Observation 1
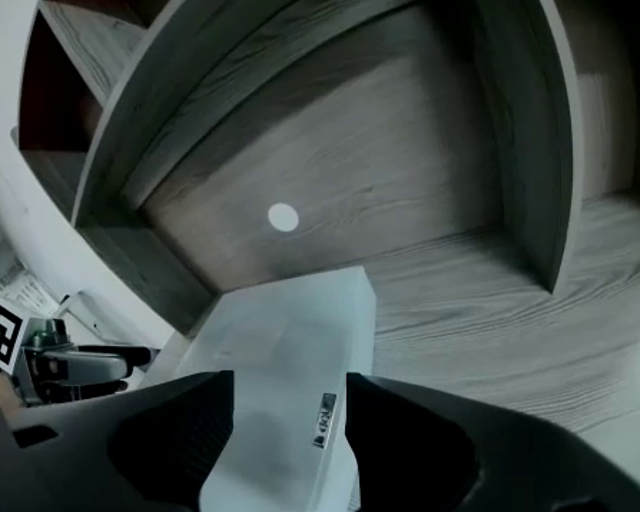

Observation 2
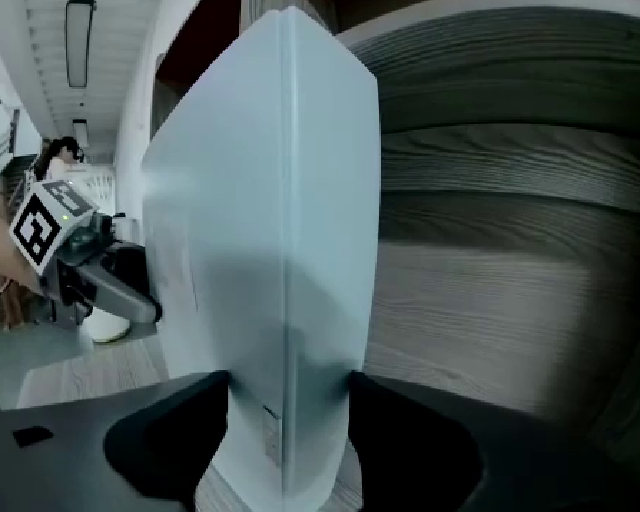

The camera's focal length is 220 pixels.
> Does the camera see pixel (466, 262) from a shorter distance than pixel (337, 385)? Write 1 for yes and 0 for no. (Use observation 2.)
0
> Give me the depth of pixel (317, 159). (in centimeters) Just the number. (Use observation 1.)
27.0
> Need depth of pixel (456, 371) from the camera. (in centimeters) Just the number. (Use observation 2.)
19.1
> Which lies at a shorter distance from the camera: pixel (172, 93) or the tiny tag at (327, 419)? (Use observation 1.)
tiny tag at (327, 419)
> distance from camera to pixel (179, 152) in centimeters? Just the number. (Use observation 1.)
26.9
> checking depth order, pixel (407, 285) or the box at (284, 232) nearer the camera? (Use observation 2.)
box at (284, 232)
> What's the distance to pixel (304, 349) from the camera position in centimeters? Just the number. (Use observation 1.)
18.5
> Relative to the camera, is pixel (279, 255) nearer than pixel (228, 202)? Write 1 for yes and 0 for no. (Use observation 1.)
0
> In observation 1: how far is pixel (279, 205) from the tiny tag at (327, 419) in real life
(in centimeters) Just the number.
27.9
